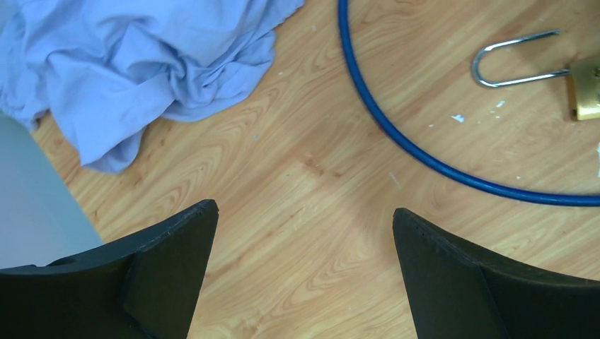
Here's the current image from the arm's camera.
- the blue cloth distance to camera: 31.9cm.
